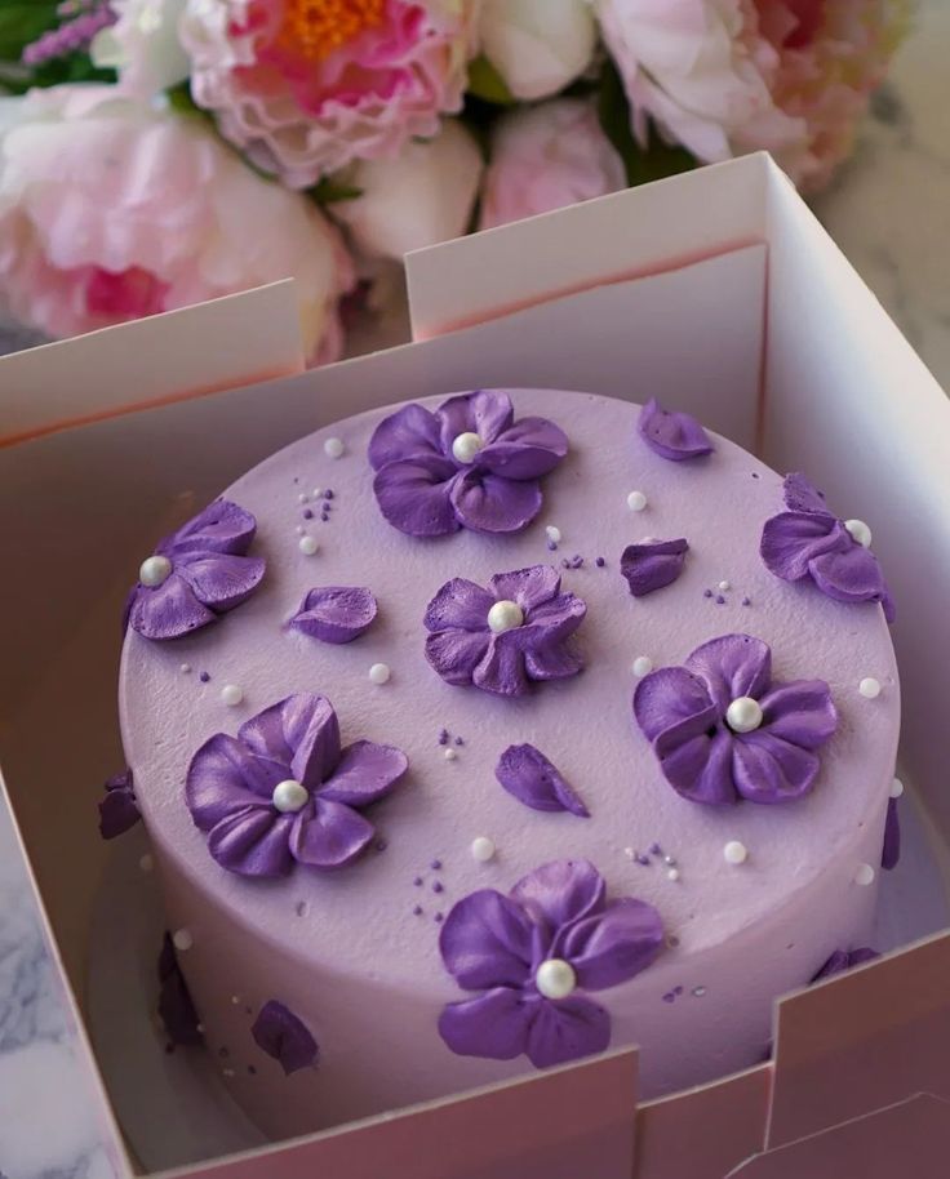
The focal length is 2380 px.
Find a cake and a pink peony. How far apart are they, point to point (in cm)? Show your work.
Cake: at (502, 750), depth ≈ 53.3 cm
Pink peony: at (547, 161), depth ≈ 65.0 cm
Offset in the image plane ≈ 15.3 cm
Depth offset = 65.0 − 53.3 = 11.7 cm
Distance = √(offset in the image plane² + depth offset²) = √(15.3² + 11.7²) = 19.3 cm
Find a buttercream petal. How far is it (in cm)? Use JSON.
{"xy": [487, 942], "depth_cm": 49.8}
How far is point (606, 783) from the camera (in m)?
0.526
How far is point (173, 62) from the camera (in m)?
0.604
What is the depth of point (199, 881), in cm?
51.9
